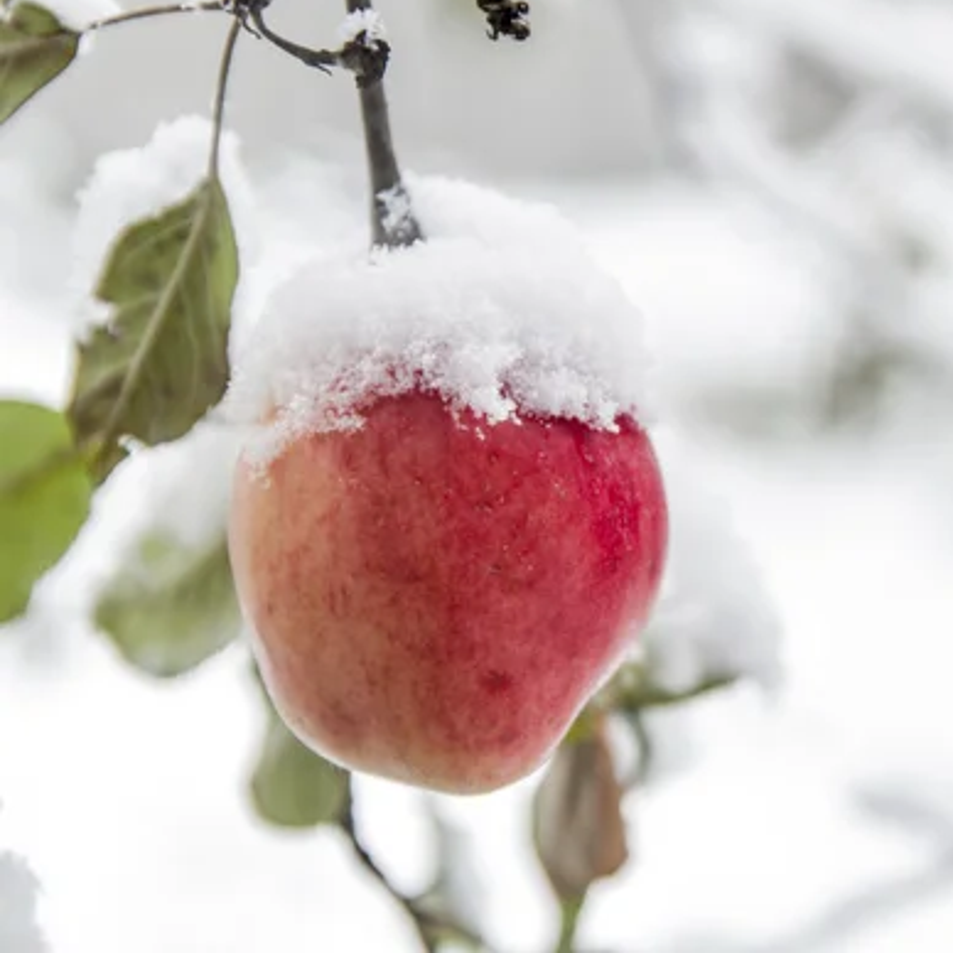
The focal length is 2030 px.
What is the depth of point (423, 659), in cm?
32.2
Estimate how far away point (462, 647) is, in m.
0.323
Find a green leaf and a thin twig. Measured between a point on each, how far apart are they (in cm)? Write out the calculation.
Green leaf: pixel (160, 327), depth: about 32.7 cm
Thin twig: pixel (222, 99), depth: about 32.6 cm
Difference across the image: about 3.8 cm
Depth difference = 32.7 - 32.6 = 0.1 cm
Total distance = sqrt(difference across the image^2 + depth difference^2) = sqrt(3.8^2 + 0.1^2) = 3.8 cm
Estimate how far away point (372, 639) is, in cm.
32.2
